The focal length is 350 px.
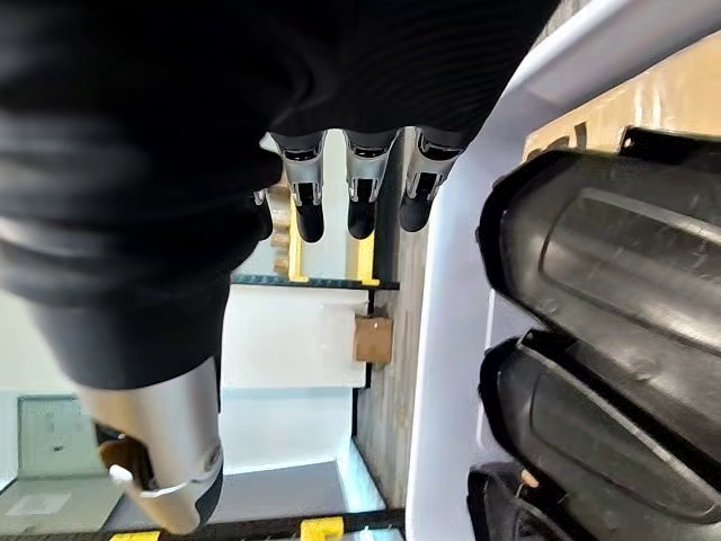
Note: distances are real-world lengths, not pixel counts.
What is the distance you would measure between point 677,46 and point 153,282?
265 millimetres

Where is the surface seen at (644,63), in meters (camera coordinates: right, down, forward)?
(0.168, -0.125, 0.196)

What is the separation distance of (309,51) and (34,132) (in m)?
0.038

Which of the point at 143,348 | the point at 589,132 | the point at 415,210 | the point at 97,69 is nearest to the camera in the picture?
the point at 97,69

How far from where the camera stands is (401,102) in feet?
0.248

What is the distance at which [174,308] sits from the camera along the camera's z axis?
0.060 m

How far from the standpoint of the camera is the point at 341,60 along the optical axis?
6.1 cm

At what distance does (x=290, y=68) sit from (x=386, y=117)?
0.104 feet

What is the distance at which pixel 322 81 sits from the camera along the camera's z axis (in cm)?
6.3

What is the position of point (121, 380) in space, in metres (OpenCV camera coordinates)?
(-0.039, 0.016, 0.062)

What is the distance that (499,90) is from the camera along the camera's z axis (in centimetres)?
7.8

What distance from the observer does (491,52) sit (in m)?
0.066

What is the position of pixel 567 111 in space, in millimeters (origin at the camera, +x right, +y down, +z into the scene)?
(157, -125, 250)

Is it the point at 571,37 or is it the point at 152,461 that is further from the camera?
the point at 571,37

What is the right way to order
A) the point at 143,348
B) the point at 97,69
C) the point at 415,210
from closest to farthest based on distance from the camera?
the point at 97,69, the point at 143,348, the point at 415,210

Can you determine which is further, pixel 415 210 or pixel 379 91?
pixel 415 210

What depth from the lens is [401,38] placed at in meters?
0.060

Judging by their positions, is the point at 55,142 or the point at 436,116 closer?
the point at 55,142

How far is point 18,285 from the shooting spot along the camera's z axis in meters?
0.051

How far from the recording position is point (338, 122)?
81 mm

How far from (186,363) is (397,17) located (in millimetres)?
69

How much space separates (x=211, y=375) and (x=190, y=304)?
0.020 m

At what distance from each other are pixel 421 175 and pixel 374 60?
7.8cm
